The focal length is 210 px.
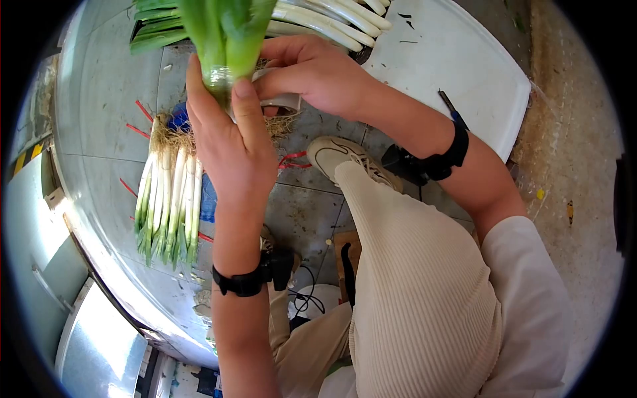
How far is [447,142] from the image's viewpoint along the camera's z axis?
0.169 metres

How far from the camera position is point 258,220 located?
8.14 inches

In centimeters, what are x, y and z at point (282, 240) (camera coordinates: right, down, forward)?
(-11.9, 11.2, 66.4)

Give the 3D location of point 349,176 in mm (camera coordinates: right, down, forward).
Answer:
(49, -49, 324)

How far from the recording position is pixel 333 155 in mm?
465

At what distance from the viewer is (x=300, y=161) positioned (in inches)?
20.59

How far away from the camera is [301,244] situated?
67.2 centimetres

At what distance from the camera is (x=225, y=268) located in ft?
0.698

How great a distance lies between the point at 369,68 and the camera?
1.244 feet

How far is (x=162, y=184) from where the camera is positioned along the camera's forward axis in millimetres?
471

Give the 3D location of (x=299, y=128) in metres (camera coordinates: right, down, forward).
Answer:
(-0.047, -0.194, 0.479)

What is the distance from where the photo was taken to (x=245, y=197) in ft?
0.603
